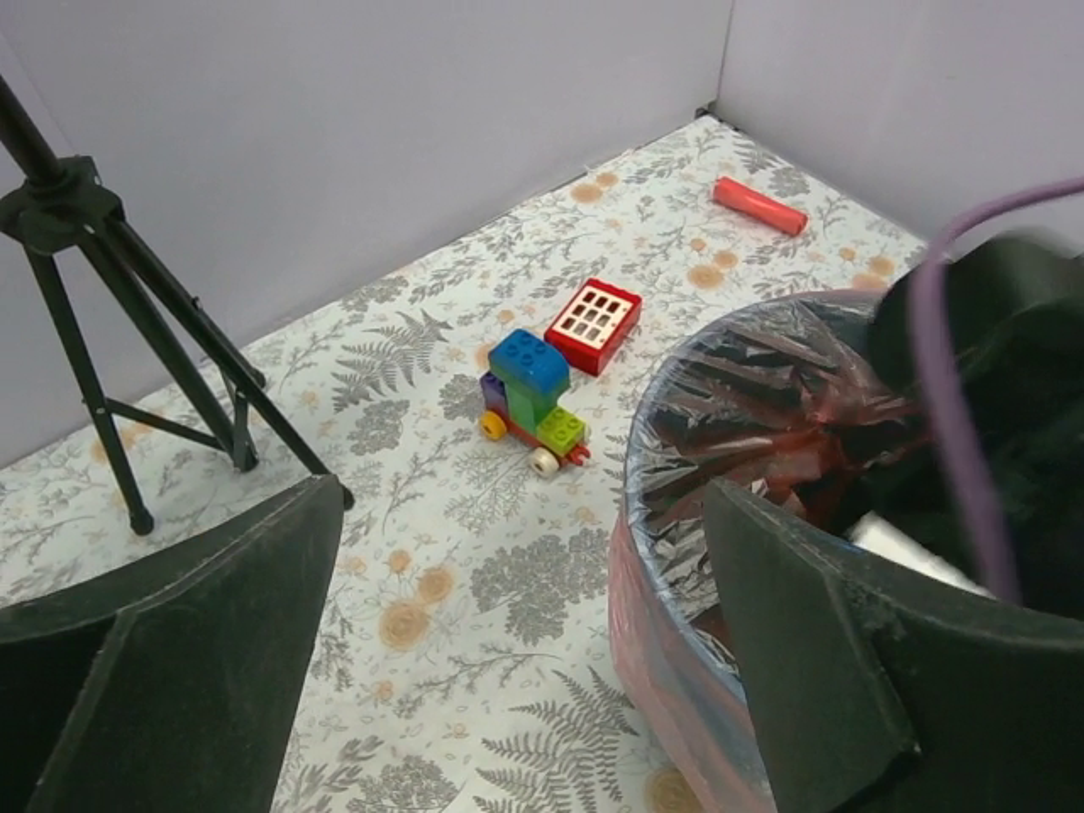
Question: Can you estimate how wide the blue toy brick at column 529, row 363 actually is? Answer in a sentence.
Answer: The estimated width of the blue toy brick at column 529, row 363 is 3.9cm.

Question: How much length does the blue toy brick at column 529, row 363 have? Answer in a sentence.
Answer: Measured end to end, the blue toy brick at column 529, row 363 is approximately 6.5cm.

Question: Where along the depth axis is the blue toy brick at column 529, row 363, counting from the camera? Answer in a sentence.
Answer: From where the picture was taken, the blue toy brick at column 529, row 363 is about 52.8cm away.

